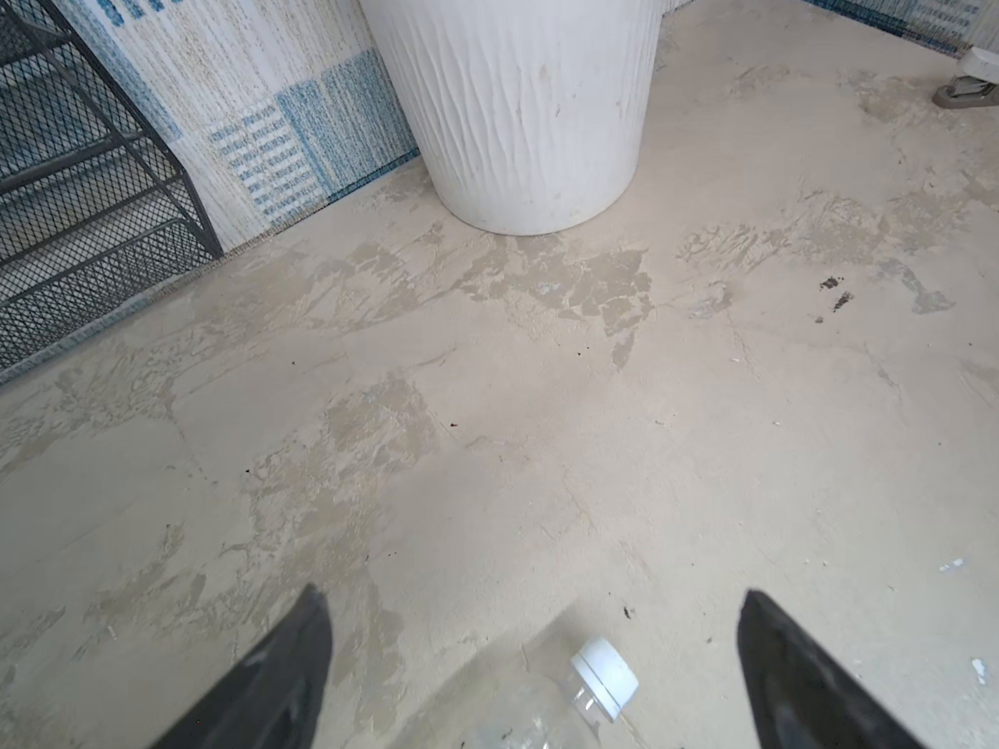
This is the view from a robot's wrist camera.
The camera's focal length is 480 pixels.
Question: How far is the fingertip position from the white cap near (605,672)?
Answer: 17.8 cm.

